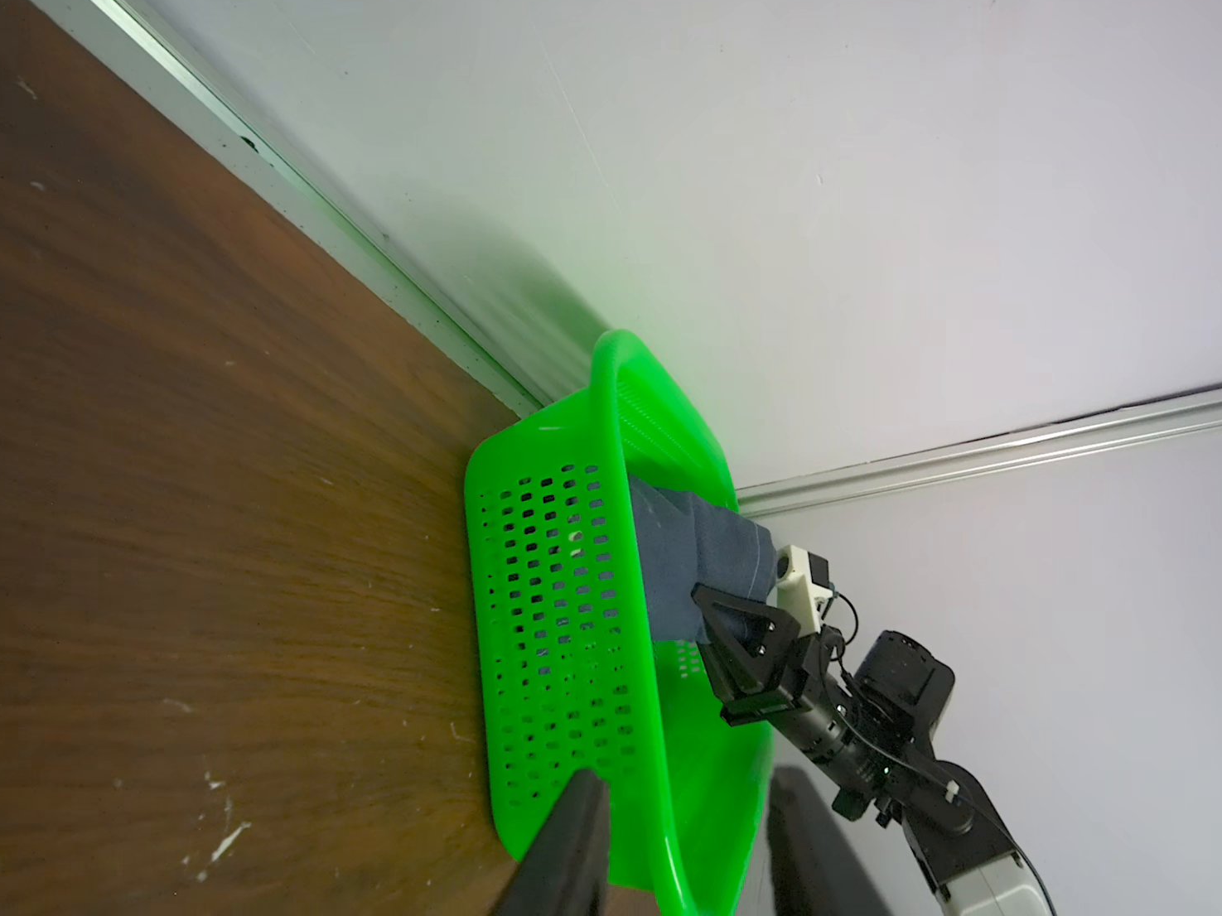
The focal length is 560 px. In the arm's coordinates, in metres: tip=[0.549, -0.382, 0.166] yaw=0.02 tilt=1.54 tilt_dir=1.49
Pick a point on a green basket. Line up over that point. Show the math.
Green basket: at (601, 700)
Where the gripper would land: (68, 867)
Offset right in the picture ≈ 0.097 m
Offset up in the picture ≈ 0.083 m
Picture right, in the arm's axes = (cos(yaw), sin(yaw)) = (cos(0.02), sin(0.02)) = (1.000, 0.020)
Picture up, in the arm's axes = (-sin(yaw), cos(yaw)) = (-0.020, 1.000)
Move = offset right * picture right + offset up * picture up = 0.097 * (1.000, 0.020) + 0.083 * (-0.020, 1.000) = (0.095, 0.085) m
Goal = tip + move = (0.549, -0.382) + (0.095, 0.085) = (0.644, -0.297) m
Distance to move = sqrt(0.095^2 + 0.085^2) = 0.127 m
Lined up before moving (within 0.02 m)? 0.127 >= 0.02, so no
